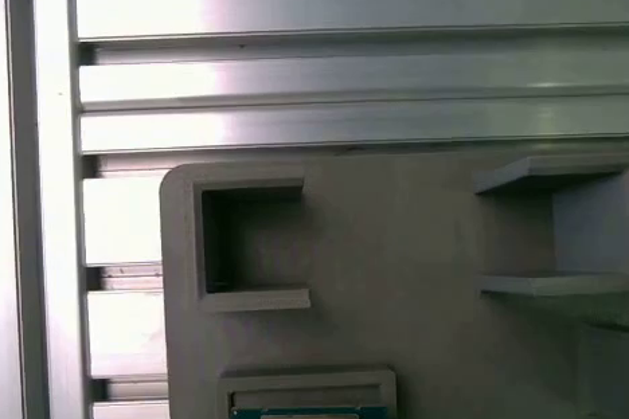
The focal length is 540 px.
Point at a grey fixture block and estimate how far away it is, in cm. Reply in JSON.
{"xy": [570, 210], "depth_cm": 17.1}
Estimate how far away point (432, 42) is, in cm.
19.0
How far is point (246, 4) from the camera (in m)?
0.19
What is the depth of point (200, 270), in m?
0.14
